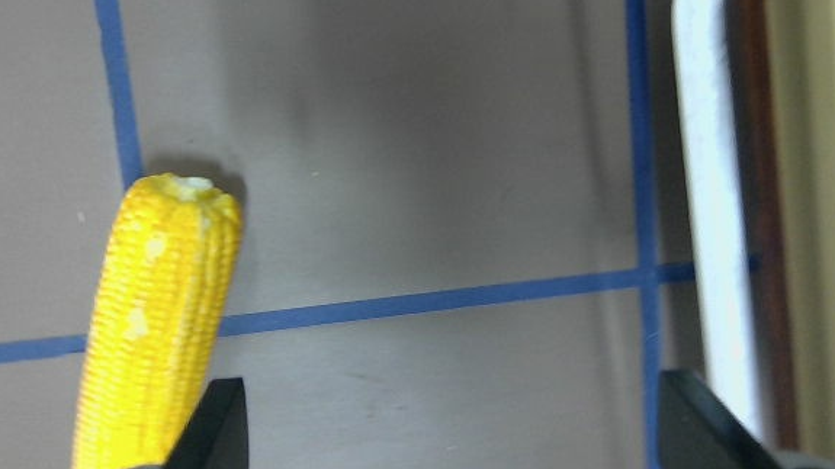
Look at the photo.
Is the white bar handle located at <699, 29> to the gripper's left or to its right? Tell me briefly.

Right, as far as I can tell.

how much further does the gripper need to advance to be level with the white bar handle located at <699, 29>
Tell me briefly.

21 millimetres ahead.

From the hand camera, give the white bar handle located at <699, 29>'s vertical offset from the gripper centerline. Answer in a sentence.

Offset is 86 millimetres up.

